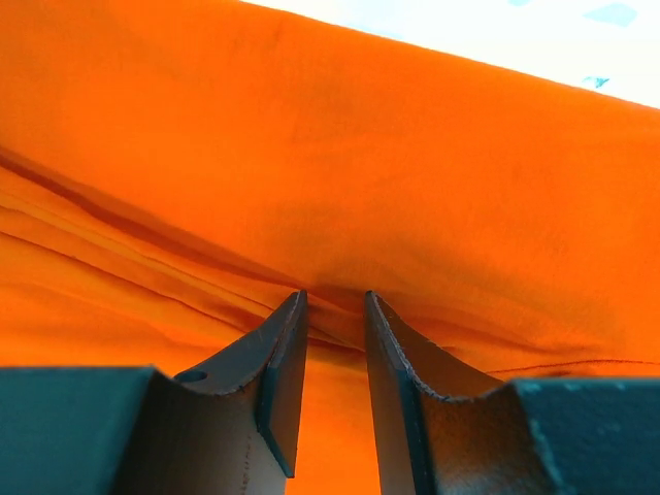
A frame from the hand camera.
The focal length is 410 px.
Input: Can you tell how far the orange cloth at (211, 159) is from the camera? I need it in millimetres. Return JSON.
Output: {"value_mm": 145}
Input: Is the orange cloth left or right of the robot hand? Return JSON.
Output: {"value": "left"}
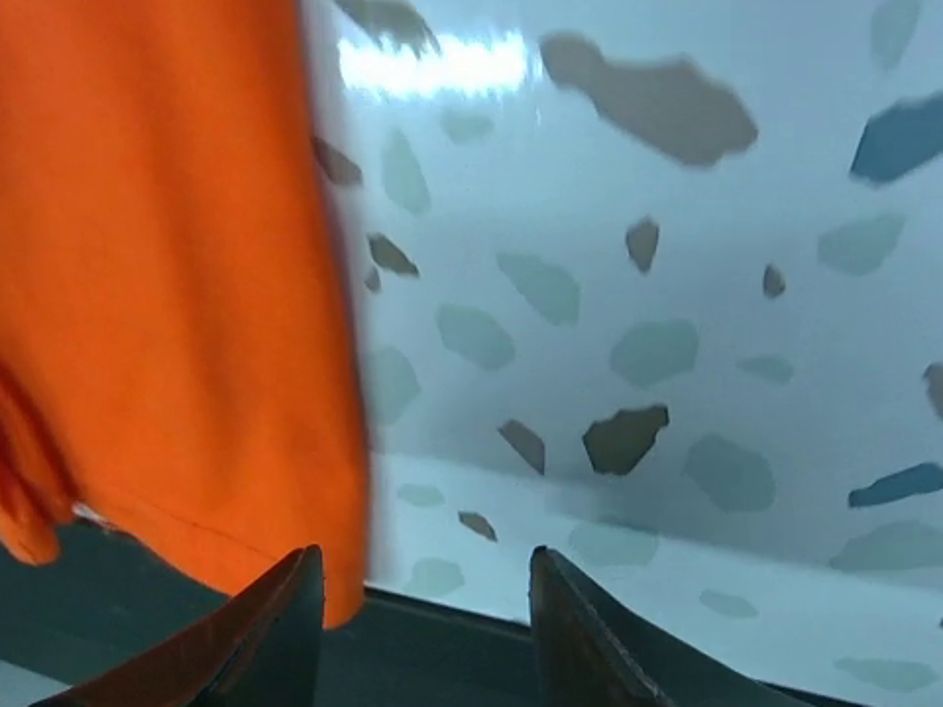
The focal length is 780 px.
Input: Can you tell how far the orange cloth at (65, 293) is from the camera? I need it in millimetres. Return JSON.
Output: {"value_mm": 167}
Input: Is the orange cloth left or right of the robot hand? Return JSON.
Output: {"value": "left"}
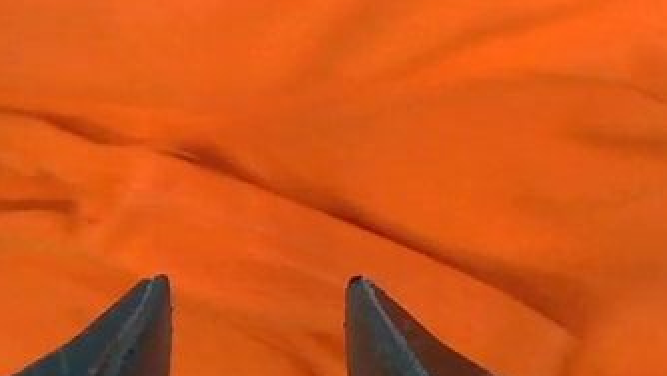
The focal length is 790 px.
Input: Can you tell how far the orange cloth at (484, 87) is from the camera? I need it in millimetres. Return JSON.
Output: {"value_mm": 222}
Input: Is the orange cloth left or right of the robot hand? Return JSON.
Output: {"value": "right"}
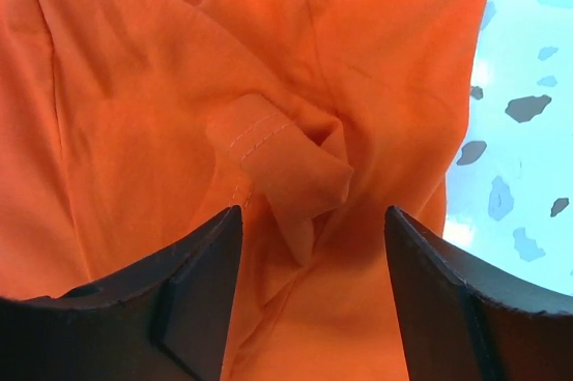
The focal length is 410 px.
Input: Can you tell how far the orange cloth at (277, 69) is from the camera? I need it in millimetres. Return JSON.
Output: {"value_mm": 153}
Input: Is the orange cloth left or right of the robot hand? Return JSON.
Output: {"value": "left"}
